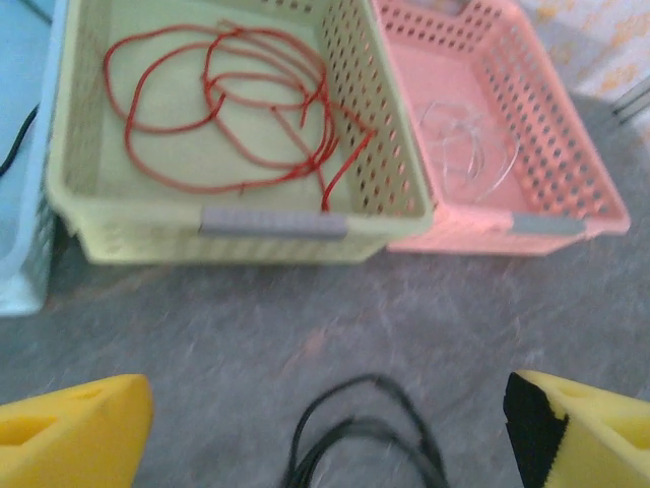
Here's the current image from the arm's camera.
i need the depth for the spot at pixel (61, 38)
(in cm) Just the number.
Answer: 20.6
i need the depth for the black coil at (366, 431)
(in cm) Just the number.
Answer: 26.3
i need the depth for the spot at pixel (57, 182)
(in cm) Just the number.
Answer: 17.2
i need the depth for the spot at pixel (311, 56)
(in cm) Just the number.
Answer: 39.6
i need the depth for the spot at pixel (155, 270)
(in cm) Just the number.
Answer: 25.6
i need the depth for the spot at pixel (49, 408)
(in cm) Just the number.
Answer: 7.4
